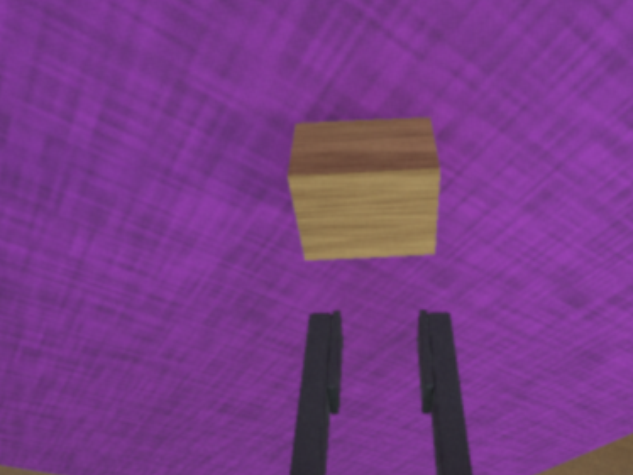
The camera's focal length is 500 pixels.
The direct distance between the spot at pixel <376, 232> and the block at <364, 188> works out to 17 millimeters.
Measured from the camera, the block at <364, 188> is 133 millimeters away.
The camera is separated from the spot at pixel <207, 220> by 180 millimeters.
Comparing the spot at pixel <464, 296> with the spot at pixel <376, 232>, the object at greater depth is the spot at pixel <464, 296>.
